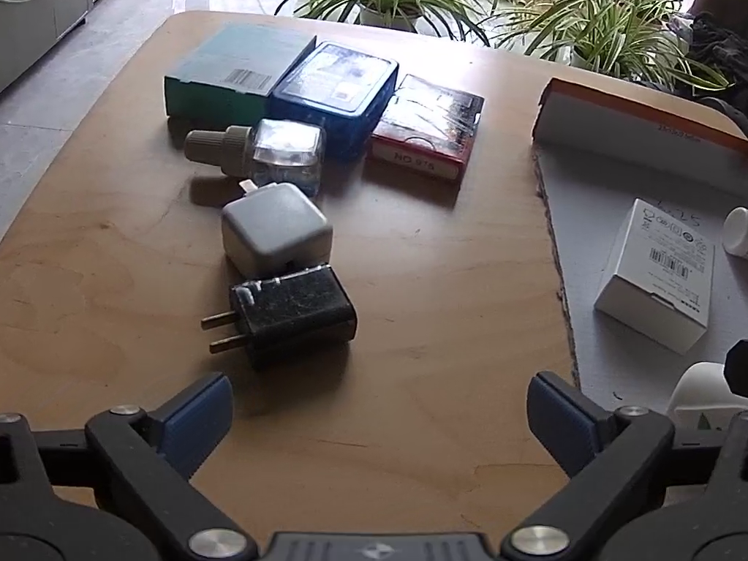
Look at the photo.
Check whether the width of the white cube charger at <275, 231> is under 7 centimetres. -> Yes
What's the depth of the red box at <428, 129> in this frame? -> Approximately 32 centimetres.
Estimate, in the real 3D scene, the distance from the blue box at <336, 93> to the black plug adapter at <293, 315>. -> 15 centimetres or so.
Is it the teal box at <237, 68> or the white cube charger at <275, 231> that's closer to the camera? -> Looks like the white cube charger.
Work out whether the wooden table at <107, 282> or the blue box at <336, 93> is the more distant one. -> Probably the blue box.
